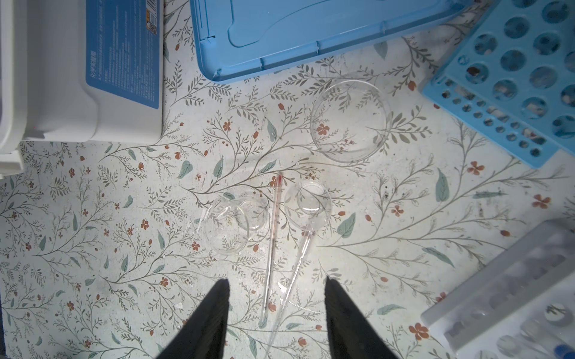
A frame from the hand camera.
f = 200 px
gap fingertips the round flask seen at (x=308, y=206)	7.0 inches
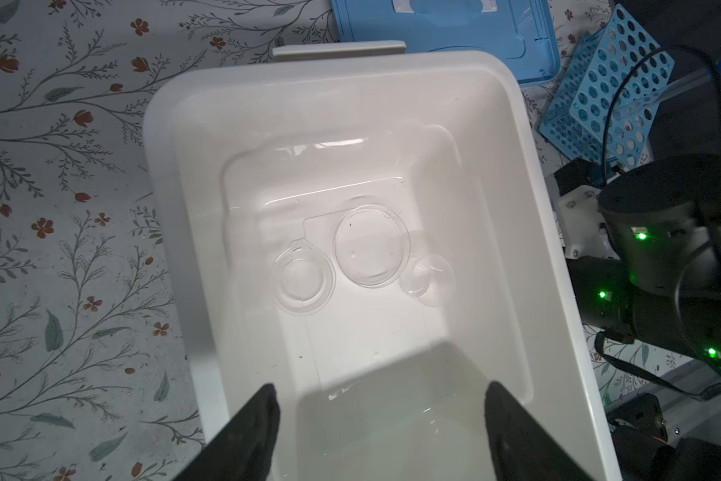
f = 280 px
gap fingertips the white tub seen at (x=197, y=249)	4.6 inches
